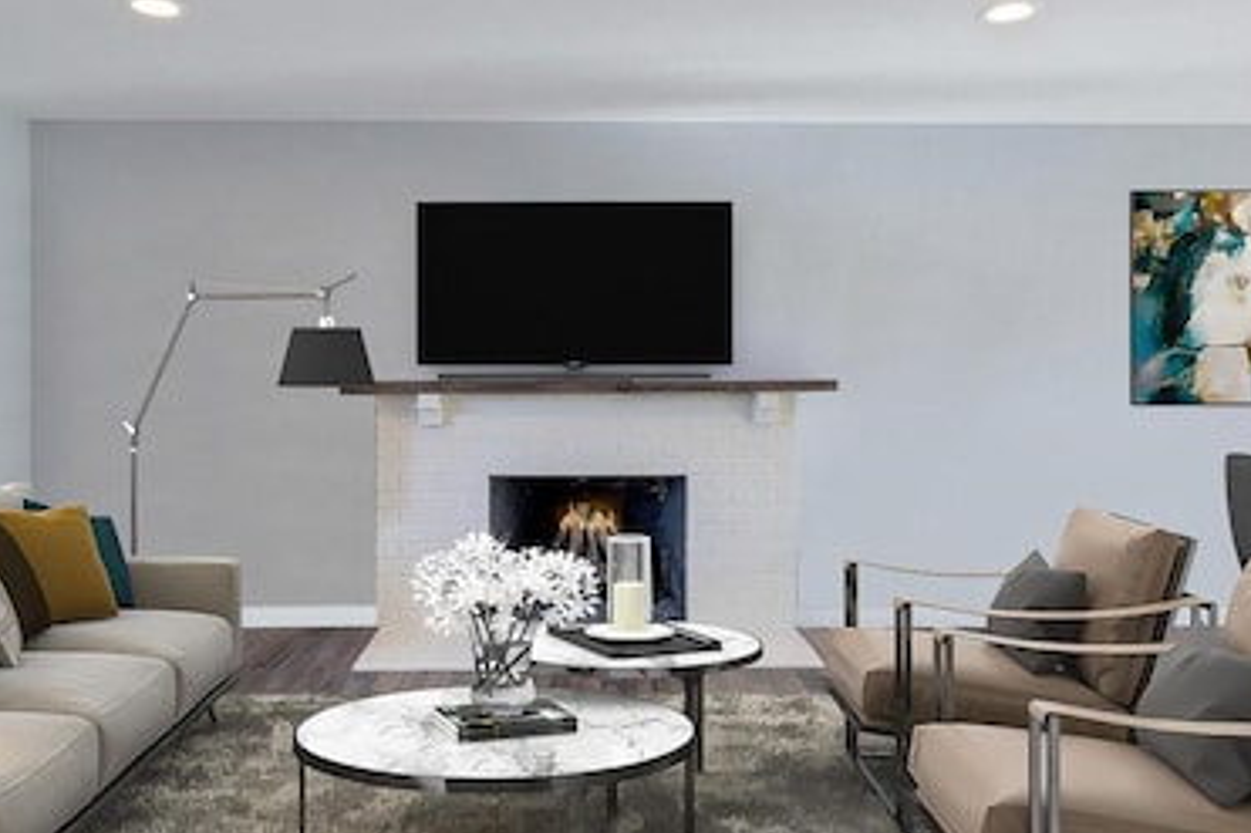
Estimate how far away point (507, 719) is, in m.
3.345
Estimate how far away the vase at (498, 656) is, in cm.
359.2
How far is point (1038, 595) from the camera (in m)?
3.816
